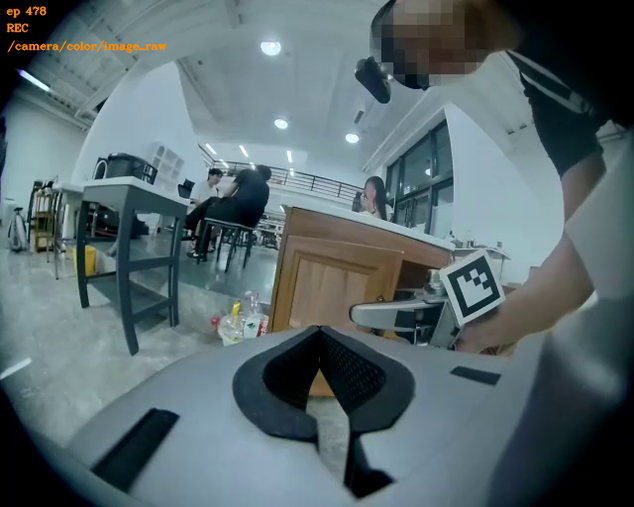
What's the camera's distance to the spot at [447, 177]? 2.52 m.
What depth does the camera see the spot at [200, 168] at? 3.42 m.
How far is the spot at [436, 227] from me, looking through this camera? 2.89 m.
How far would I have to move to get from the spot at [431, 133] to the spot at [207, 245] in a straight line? 5.75 m.
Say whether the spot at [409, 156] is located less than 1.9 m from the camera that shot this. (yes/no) No.
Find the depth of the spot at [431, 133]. 3.01 m.
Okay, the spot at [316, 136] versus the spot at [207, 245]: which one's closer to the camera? The spot at [207, 245].
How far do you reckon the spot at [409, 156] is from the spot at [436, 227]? 3.12 m.
